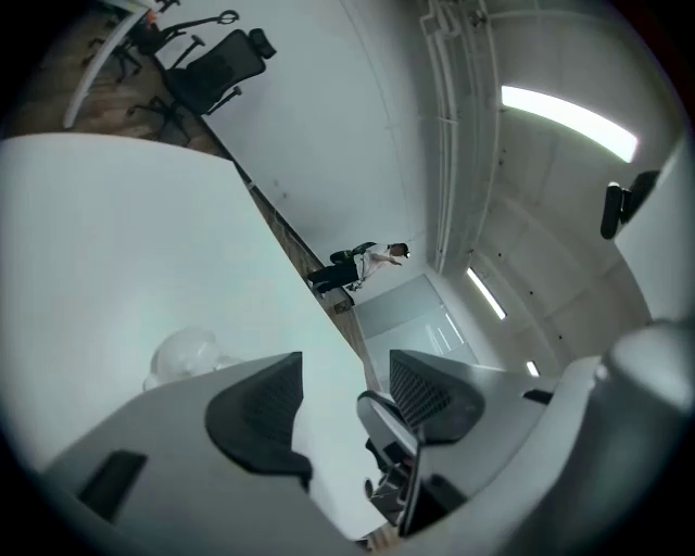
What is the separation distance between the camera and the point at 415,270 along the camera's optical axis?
4618 mm

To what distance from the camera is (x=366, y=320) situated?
464.8cm

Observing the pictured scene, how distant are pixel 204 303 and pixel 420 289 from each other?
15.817ft

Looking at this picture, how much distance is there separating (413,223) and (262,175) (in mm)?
2942

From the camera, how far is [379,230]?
127.29 inches

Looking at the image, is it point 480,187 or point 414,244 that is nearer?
point 480,187

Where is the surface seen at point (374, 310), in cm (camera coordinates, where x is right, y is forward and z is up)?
(82.7, 470.7, -97.7)

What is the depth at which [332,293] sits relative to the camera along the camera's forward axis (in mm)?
3437

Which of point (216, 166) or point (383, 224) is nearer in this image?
point (216, 166)

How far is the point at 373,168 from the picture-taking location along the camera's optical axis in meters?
2.216

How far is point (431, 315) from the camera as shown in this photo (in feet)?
13.038

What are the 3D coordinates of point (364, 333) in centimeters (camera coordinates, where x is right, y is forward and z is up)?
(52.5, 449.4, -162.5)

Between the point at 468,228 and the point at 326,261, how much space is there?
3175mm

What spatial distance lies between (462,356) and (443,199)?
3.541m

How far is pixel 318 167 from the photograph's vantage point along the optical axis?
202.2cm

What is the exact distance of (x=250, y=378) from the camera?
3.8 cm

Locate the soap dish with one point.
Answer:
[185,354]
